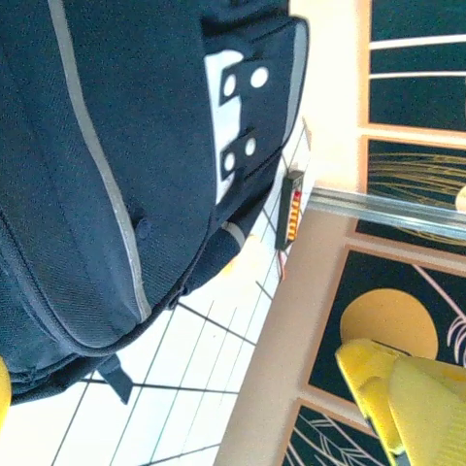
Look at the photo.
In the eye-in-hand camera, how far vertically is the bag at <82, 150> from the gripper's approach line, in cm? Leave out the unit. Use signs: + is up.
+3.6
After going 10 centimetres forward, am I still short of the bag at <82, 150>?
no
Give the horizontal offset in the image from the fingertips to the bag at <82, 150>. [cm] Leave out the unit. Positive means right.
-4.3
